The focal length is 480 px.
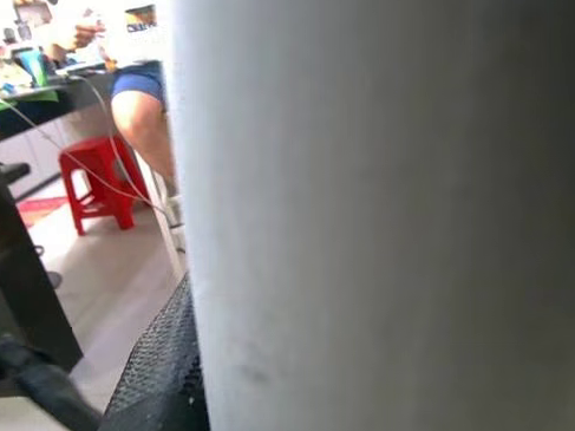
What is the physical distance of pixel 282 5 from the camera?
0.134 feet

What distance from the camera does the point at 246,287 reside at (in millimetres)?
55

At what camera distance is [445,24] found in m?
0.038

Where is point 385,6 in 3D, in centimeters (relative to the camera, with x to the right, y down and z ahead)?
(0.8, -1.7, 3.9)

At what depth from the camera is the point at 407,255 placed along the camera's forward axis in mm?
47

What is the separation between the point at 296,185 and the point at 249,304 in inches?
0.64

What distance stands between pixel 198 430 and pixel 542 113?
5.4cm

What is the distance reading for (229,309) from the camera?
5.7 cm

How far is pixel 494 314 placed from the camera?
0.161ft

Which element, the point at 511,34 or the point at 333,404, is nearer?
the point at 511,34

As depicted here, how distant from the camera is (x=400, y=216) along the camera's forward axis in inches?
1.80

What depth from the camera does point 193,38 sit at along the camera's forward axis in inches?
1.82

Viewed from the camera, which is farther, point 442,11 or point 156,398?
point 156,398

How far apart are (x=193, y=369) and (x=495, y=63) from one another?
2.05 inches

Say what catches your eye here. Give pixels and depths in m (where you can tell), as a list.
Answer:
- leg (393, 195): 0.045 m
- red stool (99, 177)
- person (134, 43)

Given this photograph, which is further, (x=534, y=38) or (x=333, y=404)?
(x=333, y=404)

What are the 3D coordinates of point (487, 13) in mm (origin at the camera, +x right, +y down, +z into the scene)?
(16, -16, 37)
